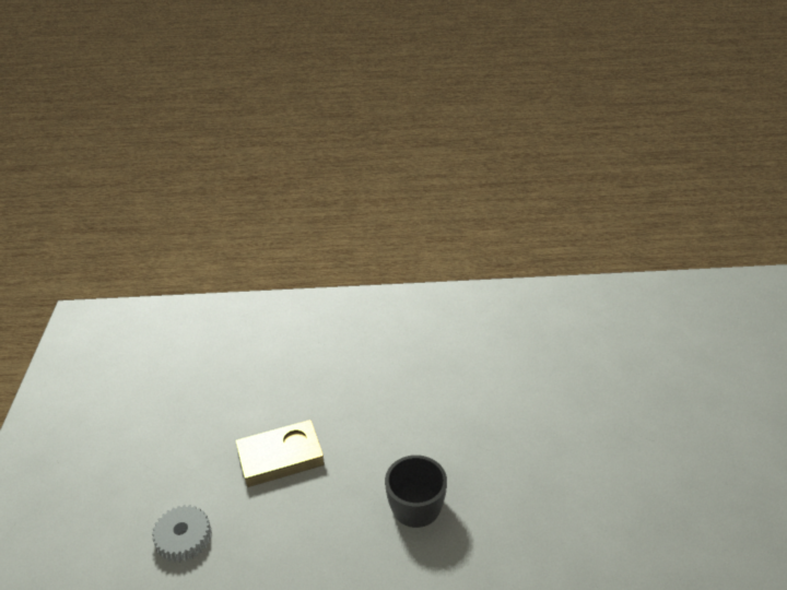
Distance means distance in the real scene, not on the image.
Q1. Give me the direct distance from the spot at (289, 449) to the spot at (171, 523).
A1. 132 mm

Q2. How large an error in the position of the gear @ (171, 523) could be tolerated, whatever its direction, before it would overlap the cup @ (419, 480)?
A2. 167 mm

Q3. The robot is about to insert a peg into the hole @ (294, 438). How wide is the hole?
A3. 25 mm

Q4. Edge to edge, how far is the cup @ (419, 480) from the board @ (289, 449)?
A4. 77 mm

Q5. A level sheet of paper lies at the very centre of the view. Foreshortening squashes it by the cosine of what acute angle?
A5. 50°

